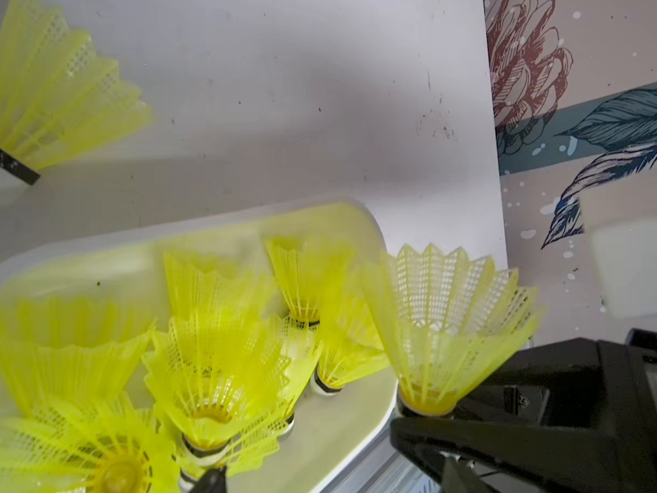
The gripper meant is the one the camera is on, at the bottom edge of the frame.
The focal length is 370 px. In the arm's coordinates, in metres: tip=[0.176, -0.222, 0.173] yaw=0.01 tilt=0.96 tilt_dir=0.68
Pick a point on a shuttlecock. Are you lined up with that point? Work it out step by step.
Shuttlecock: at (64, 106)
Spot straight below the gripper: (163, 403)
Error right in the image ≈ -0.040 m
Error up in the image ≈ 0.121 m
Image right, in the arm's axes = (cos(yaw), sin(yaw)) = (cos(0.01), sin(0.01)) = (1.000, 0.010)
Image up, in the arm's axes = (-sin(yaw), cos(yaw)) = (-0.010, 1.000)
Move = error right · image right + error up · image up = -0.040 · (1.000, 0.010) + 0.121 · (-0.010, 1.000) = (-0.041, 0.121) m
Goal = tip + move = (0.176, -0.222) + (-0.041, 0.121) = (0.135, -0.101) m
Length of the move = √((-0.041)² + 0.121²) = 0.128 m
Lined up (within 0.02 m)? 0.128 ≥ 0.02, so no
